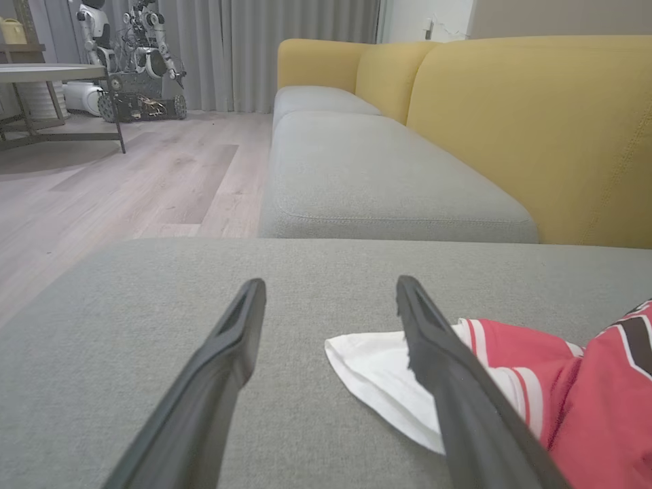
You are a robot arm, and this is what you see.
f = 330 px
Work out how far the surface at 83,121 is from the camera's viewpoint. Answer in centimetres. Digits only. 273.8
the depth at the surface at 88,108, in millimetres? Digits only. 2843
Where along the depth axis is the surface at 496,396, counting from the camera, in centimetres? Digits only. 6.3
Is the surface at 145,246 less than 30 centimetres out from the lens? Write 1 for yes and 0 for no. 0
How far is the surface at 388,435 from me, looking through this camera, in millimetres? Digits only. 208
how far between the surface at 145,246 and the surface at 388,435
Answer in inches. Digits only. 14.9
